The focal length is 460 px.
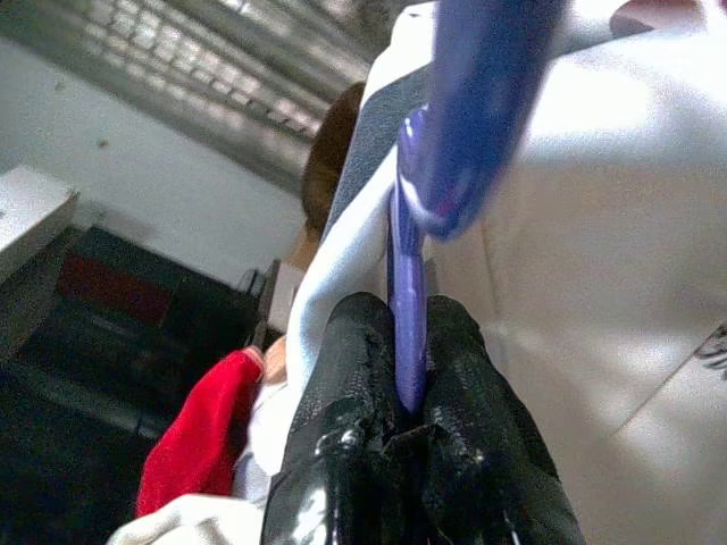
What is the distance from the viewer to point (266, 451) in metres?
0.363

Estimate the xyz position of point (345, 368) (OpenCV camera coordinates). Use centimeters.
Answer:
(-0.3, 1.5, 6.7)

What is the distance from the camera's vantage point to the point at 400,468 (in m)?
0.060

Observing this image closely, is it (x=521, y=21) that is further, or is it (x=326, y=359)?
(x=326, y=359)

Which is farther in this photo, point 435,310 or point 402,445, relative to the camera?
point 435,310

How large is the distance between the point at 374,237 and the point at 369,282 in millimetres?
11

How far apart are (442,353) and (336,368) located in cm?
1.7

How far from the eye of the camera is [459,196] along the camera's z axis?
0.229ft

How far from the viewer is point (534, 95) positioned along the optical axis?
59 millimetres

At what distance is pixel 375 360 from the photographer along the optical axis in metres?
0.069

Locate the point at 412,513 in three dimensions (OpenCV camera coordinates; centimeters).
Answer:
(0.7, 3.2, 6.0)

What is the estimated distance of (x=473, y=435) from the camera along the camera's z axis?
0.058 metres

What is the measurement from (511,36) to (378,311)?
0.160 feet

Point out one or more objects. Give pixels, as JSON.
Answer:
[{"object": "purple hanger", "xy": [408, 319]}]

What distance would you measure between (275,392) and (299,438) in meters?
0.345

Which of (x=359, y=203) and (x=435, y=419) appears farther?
(x=359, y=203)

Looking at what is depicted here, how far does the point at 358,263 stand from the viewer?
0.092 metres

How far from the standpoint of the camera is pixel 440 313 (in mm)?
87
